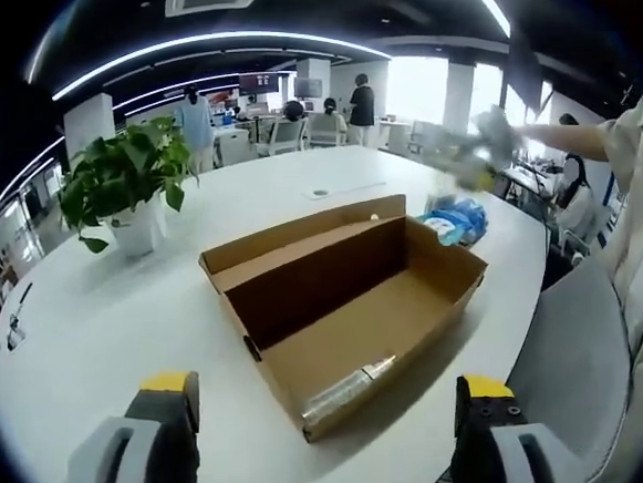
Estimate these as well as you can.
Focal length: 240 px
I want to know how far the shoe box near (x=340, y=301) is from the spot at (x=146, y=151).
16.9 inches.

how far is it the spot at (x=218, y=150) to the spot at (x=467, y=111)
170.1 inches.

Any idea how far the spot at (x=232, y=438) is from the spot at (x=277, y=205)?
20.6 inches.

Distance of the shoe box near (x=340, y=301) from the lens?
12.6 inches.

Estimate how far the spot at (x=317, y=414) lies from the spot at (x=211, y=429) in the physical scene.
4.8 inches.

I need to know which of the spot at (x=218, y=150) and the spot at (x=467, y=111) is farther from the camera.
The spot at (x=467, y=111).

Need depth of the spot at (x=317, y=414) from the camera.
6.5 inches.

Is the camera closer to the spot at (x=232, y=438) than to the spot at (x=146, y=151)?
Yes.

